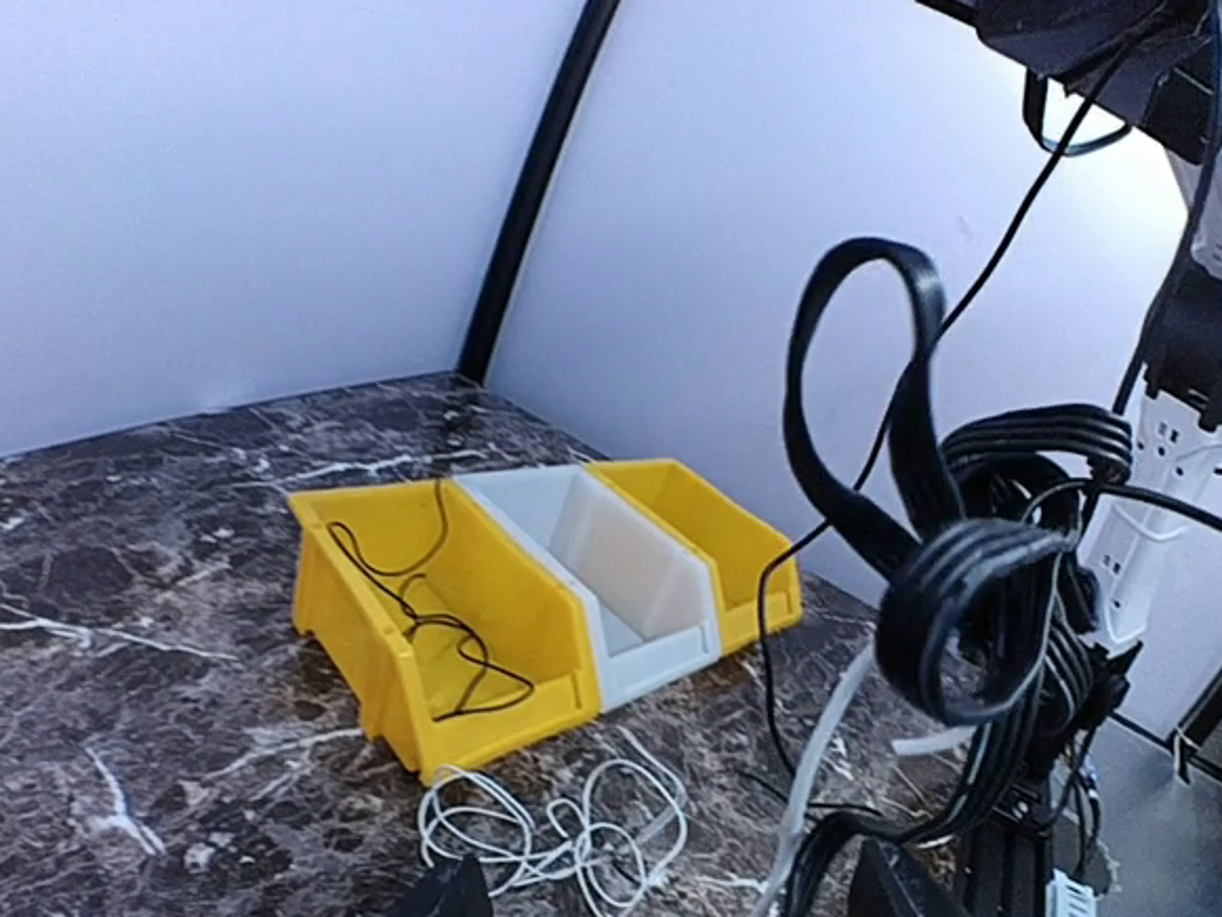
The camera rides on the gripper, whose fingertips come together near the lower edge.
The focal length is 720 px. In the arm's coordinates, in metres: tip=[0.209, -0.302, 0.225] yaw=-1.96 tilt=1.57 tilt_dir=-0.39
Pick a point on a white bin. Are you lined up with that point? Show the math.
White bin: pixel (642, 587)
Where the gripper would land if lowered straight down: below the image
Offset right in the image ≈ 0.048 m
Offset up in the image ≈ 0.387 m
Image right, in the arm's axes = (cos(yaw), sin(yaw)) = (cos(-1.96), sin(-1.96)) = (-0.379, -0.925)
Image up, in the arm's axes = (-sin(yaw), cos(yaw)) = (0.925, -0.379)
Move = offset right · image right + offset up · image up = 0.048 · (-0.379, -0.925) + 0.387 · (0.925, -0.379) = (0.340, -0.191) m
Target = tip + move = (0.209, -0.302) + (0.340, -0.191) = (0.549, -0.493) m
Distance to move = √(0.340² + (-0.191)²) = 0.390 m
Lined up (within 0.02 m)? 0.390 ≥ 0.02, so no
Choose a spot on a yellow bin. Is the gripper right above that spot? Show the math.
Yellow bin: pixel (455, 726)
Where the gripper would land if lowered straight down: below the image
Offset right in the image ≈ -0.045 m
Offset up in the image ≈ 0.192 m
Image right, in the arm's axes = (cos(yaw), sin(yaw)) = (cos(-1.96), sin(-1.96)) = (-0.379, -0.925)
Image up, in the arm's axes = (-sin(yaw), cos(yaw)) = (0.925, -0.379)
Move = offset right · image right + offset up · image up = -0.045 · (-0.379, -0.925) + 0.192 · (0.925, -0.379) = (0.195, -0.031) m
Target = tip + move = (0.209, -0.302) + (0.195, -0.031) = (0.404, -0.333) m
Distance to move = √(0.195² + (-0.031)²) = 0.197 m
Lined up (within 0.02 m)? 0.197 ≥ 0.02, so no
